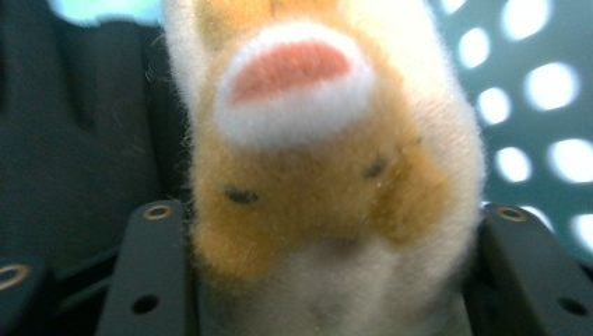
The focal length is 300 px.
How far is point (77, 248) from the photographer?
8.0 centimetres

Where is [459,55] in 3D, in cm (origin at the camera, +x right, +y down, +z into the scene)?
(3.8, -2.6, 7.0)

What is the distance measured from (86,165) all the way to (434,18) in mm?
105

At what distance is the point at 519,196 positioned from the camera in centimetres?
6.7

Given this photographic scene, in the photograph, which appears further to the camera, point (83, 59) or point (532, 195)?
point (83, 59)

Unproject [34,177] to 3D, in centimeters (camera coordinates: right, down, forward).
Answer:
(-7.8, 0.3, 8.9)

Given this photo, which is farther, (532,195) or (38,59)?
(38,59)

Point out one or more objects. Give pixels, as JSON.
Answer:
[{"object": "plush toy", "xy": [322, 175]}]

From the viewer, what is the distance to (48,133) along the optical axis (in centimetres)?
9.1

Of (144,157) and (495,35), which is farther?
(144,157)

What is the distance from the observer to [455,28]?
75 mm

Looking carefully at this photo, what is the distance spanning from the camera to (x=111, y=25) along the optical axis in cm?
10.0

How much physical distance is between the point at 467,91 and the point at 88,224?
0.336 ft

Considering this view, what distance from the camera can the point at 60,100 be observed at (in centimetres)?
9.2

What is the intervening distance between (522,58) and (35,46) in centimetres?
13.2

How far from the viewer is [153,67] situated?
9.3cm

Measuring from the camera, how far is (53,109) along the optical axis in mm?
92
